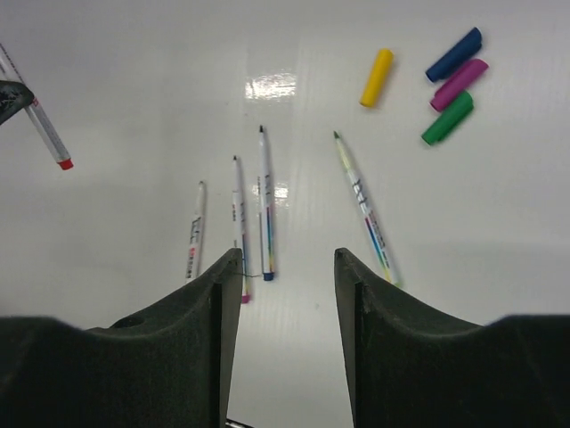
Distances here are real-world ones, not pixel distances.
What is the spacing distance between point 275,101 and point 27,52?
0.341 meters

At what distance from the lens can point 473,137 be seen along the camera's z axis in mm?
248

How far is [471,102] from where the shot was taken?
242 millimetres

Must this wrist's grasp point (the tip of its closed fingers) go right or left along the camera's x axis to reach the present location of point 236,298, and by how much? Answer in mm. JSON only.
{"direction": "left", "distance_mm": 18}

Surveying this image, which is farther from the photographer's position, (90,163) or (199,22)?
(90,163)

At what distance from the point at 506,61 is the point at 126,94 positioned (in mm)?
346

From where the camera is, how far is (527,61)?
0.771 feet

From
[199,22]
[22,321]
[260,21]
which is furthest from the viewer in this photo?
[199,22]

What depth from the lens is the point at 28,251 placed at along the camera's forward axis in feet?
1.412

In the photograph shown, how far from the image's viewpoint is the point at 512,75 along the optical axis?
0.239 meters

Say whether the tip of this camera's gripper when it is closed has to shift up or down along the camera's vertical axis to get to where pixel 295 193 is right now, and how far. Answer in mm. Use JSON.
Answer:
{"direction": "up", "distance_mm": 37}

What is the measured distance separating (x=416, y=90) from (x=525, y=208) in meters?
0.114

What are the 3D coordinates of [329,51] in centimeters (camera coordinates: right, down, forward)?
(3.1, -13.7, 28.5)

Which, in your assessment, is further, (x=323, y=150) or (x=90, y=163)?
(x=90, y=163)

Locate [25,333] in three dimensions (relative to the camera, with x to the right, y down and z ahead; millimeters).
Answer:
(-26, 11, 34)

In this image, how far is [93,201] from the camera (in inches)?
15.16

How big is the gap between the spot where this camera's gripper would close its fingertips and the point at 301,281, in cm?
15.4

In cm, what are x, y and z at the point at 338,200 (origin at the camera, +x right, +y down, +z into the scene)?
(3.9, -1.5, 28.5)

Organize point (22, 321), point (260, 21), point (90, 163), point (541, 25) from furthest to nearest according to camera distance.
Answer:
point (90, 163)
point (260, 21)
point (541, 25)
point (22, 321)

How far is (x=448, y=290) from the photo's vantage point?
0.257 meters

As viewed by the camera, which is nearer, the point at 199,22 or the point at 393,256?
the point at 393,256

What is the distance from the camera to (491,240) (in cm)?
24.6

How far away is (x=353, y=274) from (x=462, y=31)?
23.1cm

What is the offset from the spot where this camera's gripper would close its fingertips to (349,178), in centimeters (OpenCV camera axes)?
(4.8, -4.8, 13.0)

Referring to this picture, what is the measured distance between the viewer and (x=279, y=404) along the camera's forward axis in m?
0.310

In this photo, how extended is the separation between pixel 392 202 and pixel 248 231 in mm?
128

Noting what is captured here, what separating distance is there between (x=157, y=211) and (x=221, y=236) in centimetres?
7.9
